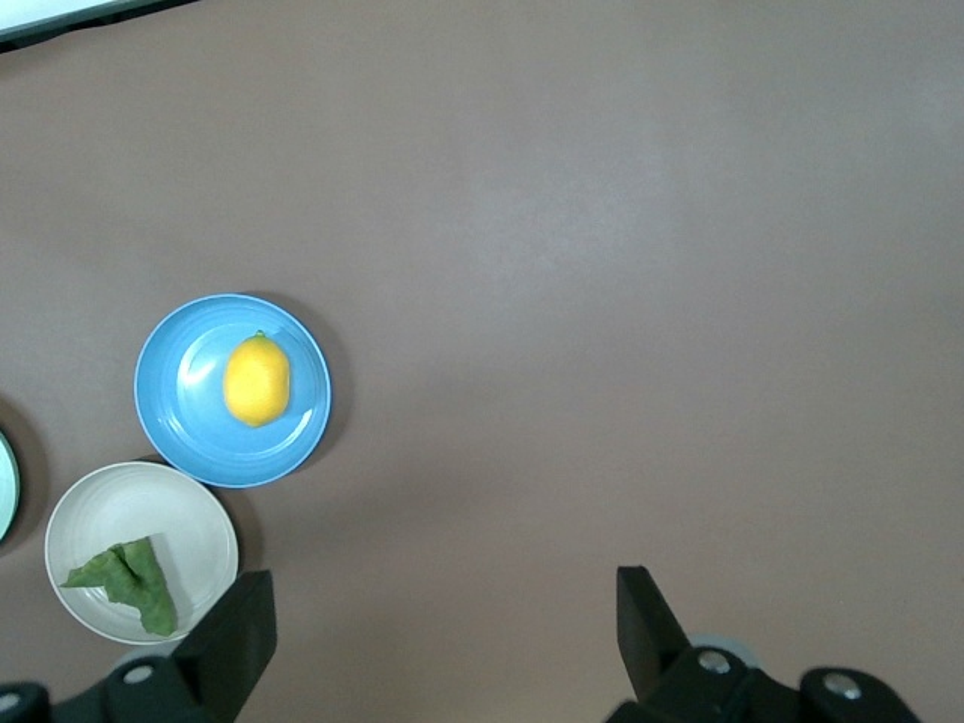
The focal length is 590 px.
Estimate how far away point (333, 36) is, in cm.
57.8
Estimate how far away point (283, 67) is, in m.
0.580
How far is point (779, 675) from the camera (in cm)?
65.0
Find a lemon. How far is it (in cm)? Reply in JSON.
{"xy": [259, 369], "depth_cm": 55.0}
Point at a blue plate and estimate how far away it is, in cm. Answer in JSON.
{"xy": [189, 422], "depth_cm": 60.6}
